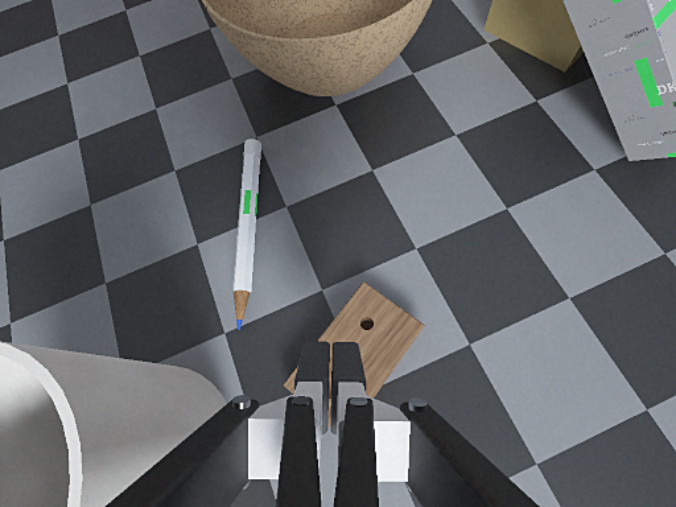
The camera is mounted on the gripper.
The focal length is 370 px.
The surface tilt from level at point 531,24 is 90 deg.
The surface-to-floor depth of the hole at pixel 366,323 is 0.3in.
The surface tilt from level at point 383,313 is 0 deg.
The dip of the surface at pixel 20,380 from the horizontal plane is 90 deg.
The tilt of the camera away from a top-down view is 21 deg.
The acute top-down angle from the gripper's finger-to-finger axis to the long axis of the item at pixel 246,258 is 88 deg.
